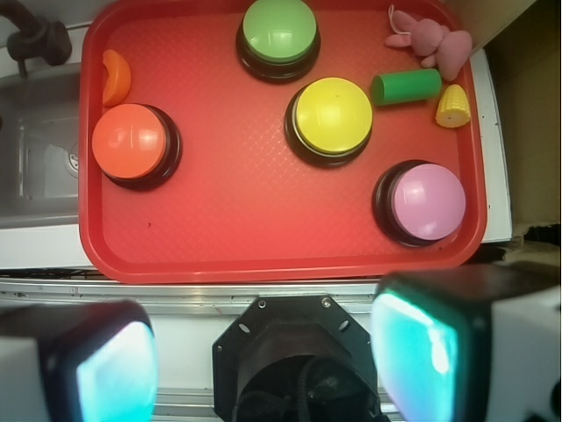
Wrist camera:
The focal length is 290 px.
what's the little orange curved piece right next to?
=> the orange-red button
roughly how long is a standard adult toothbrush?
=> a standard adult toothbrush is roughly 19 cm long.
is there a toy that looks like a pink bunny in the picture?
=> yes, there's a small pink bunny-like toy in the top right corner of the tray.
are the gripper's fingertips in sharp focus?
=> no, the glowing fingertips at the bottom look blurry.
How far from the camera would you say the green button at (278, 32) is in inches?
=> 10.8 inches.
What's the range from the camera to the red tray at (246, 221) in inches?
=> 12.0 inches.
